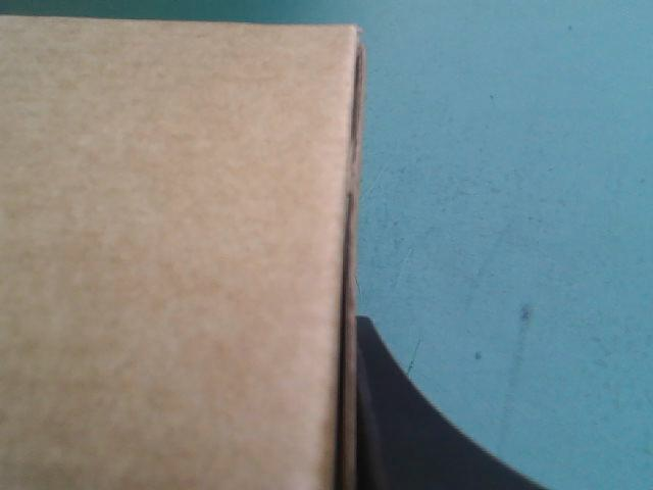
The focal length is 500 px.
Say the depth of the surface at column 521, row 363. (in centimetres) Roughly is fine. 28 cm.
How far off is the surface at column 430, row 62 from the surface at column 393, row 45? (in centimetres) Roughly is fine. 3 cm.
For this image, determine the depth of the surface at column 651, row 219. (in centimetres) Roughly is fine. 31 cm.
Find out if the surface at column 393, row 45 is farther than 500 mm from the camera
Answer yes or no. No.
